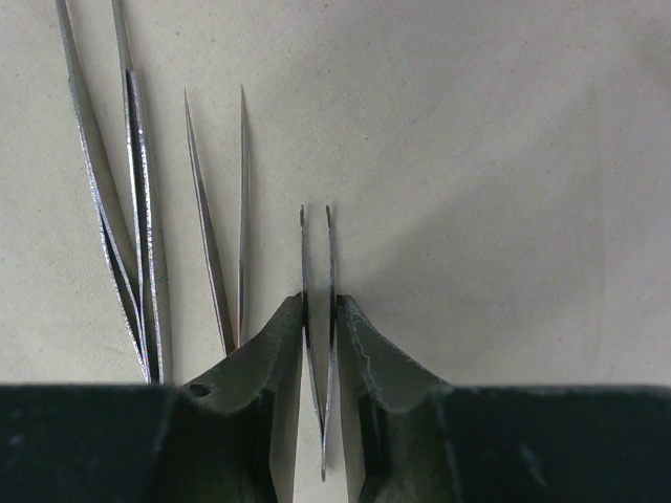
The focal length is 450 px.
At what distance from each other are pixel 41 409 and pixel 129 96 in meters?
0.126

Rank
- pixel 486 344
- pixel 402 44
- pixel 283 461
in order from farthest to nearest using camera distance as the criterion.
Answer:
pixel 486 344, pixel 402 44, pixel 283 461

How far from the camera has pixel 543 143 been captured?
133 millimetres

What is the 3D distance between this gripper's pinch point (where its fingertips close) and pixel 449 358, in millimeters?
47

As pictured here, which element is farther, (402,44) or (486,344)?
(486,344)

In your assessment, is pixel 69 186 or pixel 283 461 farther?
pixel 69 186

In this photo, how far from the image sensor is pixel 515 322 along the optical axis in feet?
0.482

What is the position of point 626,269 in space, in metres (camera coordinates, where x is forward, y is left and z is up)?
(0.141, -0.090, -0.006)

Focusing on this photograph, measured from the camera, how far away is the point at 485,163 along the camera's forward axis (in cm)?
13.5

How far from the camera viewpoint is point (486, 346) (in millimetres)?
150

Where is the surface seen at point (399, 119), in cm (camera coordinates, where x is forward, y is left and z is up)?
(13.3, -1.9, 3.9)

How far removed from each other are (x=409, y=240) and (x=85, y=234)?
0.349 ft

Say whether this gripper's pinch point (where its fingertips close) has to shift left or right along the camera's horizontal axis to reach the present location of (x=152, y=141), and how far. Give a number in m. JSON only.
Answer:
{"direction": "left", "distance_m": 0.051}

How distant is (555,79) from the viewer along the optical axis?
5.07 inches

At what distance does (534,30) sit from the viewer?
126 mm

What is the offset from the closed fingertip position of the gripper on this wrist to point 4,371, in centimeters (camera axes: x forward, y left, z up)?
(1.3, 11.7, -2.7)

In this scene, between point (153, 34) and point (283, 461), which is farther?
point (153, 34)

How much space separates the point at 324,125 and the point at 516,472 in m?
0.118

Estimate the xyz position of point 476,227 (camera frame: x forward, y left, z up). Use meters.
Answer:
(0.140, -0.043, 0.007)

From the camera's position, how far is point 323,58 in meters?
0.130

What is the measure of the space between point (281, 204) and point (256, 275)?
0.025m

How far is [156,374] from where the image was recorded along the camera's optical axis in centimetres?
15.7

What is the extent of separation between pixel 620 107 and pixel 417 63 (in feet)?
0.192

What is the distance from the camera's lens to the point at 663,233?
138 mm

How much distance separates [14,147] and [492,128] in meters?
0.149

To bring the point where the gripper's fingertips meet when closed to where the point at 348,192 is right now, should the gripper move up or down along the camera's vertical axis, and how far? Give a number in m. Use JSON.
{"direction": "up", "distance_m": 0.035}

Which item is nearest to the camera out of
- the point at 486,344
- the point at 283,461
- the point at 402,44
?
the point at 283,461
